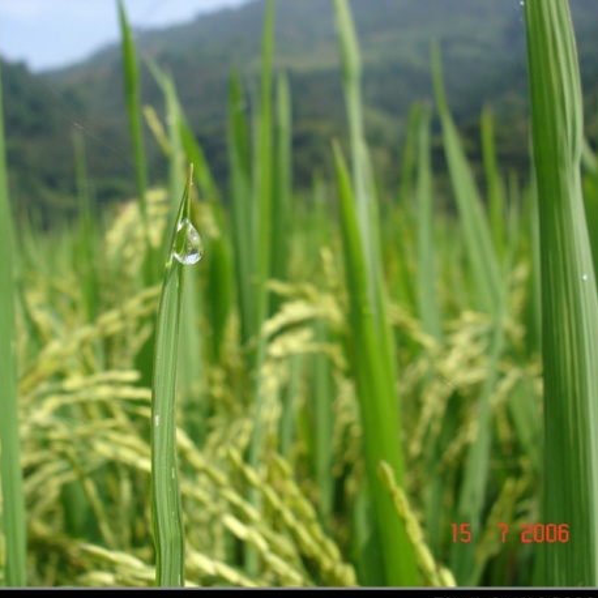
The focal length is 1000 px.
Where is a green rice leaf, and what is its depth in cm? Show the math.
Location: (374, 393)
Edges: (334, 142), (401, 585)
Apparent size = sqrt((401 - 334)**2 + (585 - 142)**2) = 448 px
Physical size ~ 16.0 cm
Depth = focal length * physical size / apparent size = 1000 * 16.0 / 448 = 35.7 cm
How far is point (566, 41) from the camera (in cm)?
26.8
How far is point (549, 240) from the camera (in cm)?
27.7
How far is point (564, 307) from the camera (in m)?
0.28
